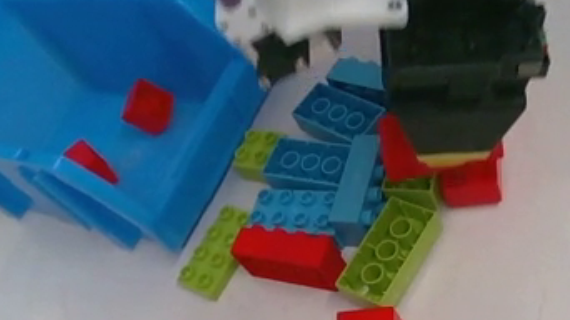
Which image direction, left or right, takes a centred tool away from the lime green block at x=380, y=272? Left.
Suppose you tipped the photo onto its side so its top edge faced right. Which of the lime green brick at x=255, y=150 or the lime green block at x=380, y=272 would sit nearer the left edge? The lime green block.
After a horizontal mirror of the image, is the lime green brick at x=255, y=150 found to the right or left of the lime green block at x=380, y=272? Right.
